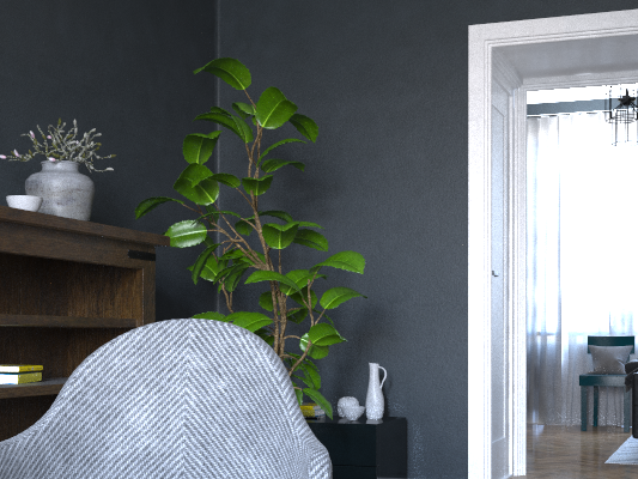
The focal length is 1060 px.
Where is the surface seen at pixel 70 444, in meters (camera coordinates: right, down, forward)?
(-0.48, 0.40, 2.06)

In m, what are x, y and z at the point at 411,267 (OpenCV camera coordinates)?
(0.45, 0.14, 5.23)

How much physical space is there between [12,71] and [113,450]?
7.81 ft

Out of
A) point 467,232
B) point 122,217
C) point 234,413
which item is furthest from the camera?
point 467,232

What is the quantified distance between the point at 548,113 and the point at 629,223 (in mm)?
1327

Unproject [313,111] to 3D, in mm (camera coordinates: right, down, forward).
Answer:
(-28, -644, 5489)

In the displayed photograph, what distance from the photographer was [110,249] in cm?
389

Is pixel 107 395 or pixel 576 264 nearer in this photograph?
pixel 107 395

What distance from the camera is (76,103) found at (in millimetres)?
4490

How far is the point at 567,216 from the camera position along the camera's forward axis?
31.1 feet

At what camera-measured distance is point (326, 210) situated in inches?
213

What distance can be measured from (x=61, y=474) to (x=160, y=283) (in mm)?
3053

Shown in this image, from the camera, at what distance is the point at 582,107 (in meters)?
9.75

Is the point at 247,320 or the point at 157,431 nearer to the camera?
the point at 157,431

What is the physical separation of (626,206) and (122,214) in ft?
18.8

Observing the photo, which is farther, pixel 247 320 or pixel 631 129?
pixel 631 129

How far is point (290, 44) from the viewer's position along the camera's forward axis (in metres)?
5.57

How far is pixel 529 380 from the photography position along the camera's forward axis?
946 cm

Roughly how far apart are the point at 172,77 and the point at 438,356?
1870 millimetres

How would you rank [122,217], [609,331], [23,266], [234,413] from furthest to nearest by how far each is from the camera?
[609,331] → [122,217] → [23,266] → [234,413]

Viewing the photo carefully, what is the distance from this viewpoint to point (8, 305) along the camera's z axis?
155 inches

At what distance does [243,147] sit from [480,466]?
2.04 m

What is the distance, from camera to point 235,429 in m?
2.10
